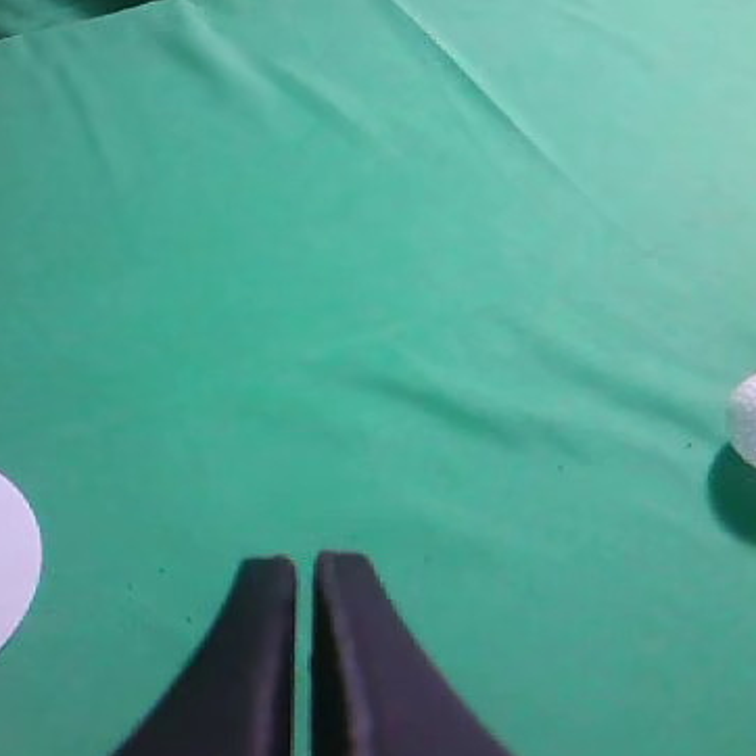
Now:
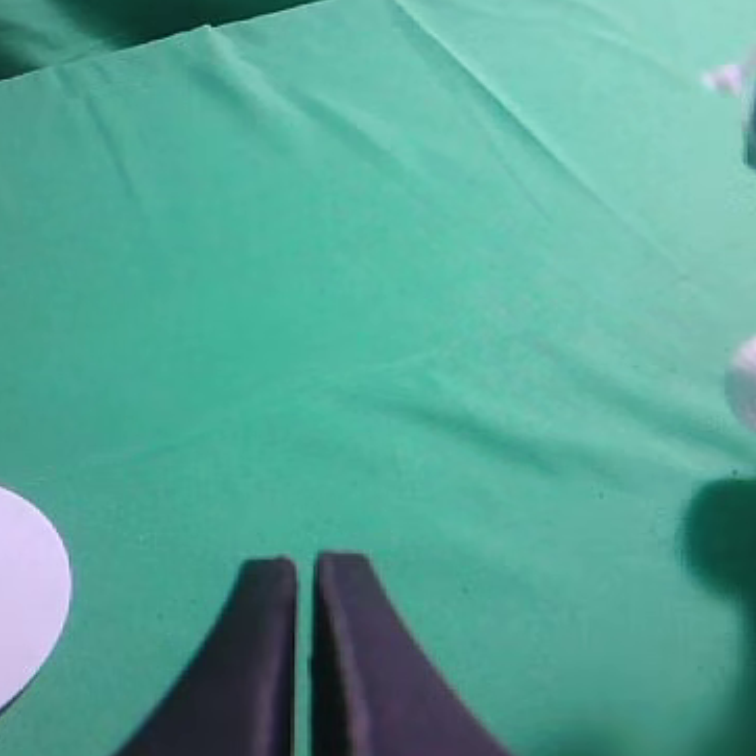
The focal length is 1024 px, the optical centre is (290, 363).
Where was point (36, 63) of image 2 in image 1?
[5, 31]
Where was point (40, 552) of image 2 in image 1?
[11, 522]
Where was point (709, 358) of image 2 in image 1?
[667, 333]
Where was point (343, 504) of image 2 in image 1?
[310, 476]
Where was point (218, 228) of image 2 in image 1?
[188, 201]
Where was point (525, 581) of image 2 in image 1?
[485, 551]
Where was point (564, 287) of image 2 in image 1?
[529, 263]
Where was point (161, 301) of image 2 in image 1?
[131, 274]
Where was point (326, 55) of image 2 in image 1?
[298, 27]
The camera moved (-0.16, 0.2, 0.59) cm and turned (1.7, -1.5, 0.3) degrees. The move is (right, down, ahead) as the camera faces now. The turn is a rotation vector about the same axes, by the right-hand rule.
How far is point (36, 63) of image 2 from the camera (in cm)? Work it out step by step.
Same point in image 1: (5, 31)
Lens distortion: small
With the camera's turn undone = (5, 31) rotated by (-1.7, 1.5, -0.3) degrees = (34, 68)
Parallax in y = 68 - 63 = 5 px, too small to triangulate
Estimated depth ≈ 70.7 cm
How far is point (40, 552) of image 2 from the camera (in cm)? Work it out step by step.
Same point in image 1: (11, 522)
Lens distortion: small
With the camera's turn undone = (11, 522) rotated by (-1.7, 1.5, -0.3) degrees = (39, 553)
Parallax in x = 39 - 40 = -1 px, too small to triangulate
Estimated depth ≈ 40.0 cm
